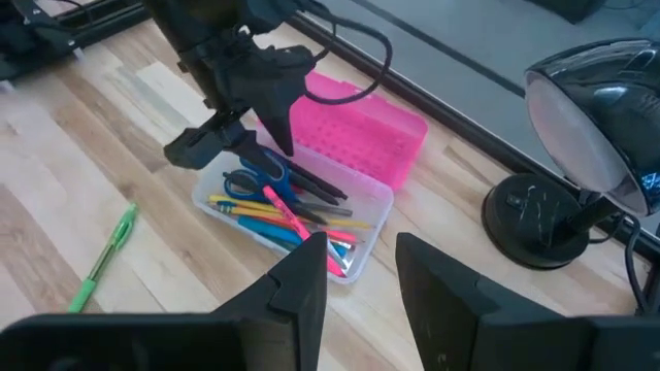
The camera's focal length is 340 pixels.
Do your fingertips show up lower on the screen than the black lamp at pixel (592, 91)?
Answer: Yes.
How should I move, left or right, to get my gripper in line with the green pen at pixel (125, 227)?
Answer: From what I can see, left.
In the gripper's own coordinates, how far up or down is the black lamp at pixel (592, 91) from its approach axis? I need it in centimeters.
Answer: You'd move 4.0 centimeters up.
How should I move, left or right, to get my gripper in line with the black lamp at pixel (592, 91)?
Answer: From what I can see, right.
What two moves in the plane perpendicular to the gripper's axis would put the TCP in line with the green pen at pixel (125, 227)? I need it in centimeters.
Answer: You'd move 25.6 centimeters left and 12.7 centimeters down.
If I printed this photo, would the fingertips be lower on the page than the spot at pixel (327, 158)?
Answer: Yes.
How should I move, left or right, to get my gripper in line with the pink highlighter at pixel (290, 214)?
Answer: From what I can see, left.
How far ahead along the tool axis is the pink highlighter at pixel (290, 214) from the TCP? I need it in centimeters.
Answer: Around 26.5 centimeters forward.
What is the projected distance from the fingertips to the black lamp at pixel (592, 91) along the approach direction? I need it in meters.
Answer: 0.115 meters ahead.
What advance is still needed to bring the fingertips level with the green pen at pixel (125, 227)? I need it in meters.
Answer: 0.258 meters.
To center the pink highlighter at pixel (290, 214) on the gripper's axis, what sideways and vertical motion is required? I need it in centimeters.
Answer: Move 5.9 centimeters left and 11.4 centimeters down.
